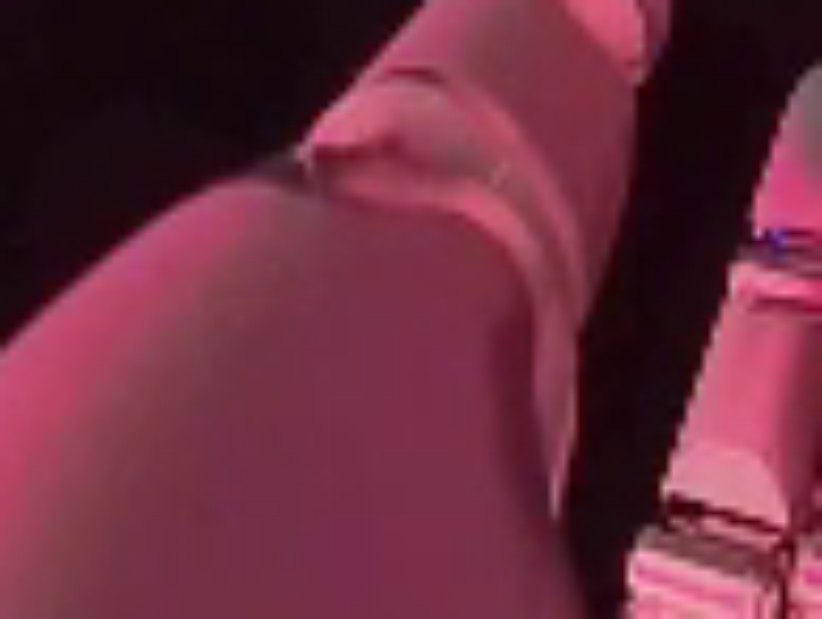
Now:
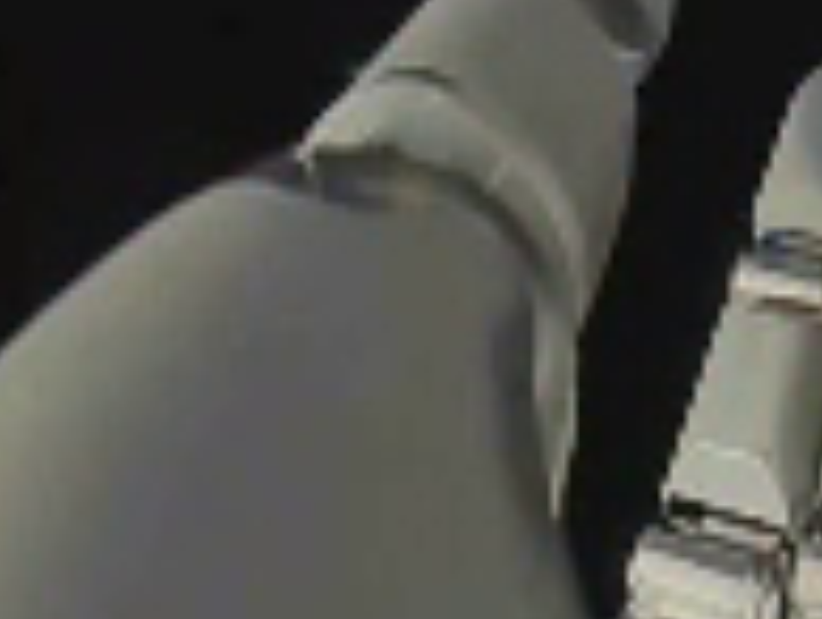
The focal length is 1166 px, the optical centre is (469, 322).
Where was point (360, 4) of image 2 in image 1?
[363, 4]
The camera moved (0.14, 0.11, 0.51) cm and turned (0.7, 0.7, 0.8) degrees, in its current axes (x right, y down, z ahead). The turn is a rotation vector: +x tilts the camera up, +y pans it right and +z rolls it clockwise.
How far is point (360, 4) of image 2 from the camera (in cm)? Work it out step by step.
Same point in image 1: (363, 4)
Lens distortion: too large to triangulate
Depth by eye ≈ 59.0 cm
